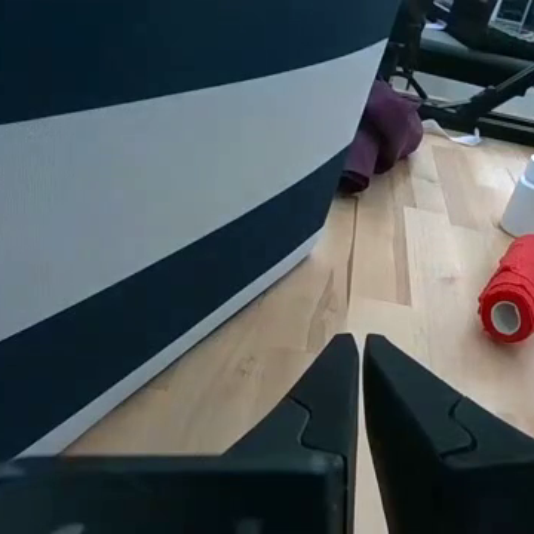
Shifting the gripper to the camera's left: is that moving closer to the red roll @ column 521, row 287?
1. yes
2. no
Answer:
2. no
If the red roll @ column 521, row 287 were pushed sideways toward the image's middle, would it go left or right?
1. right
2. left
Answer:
2. left
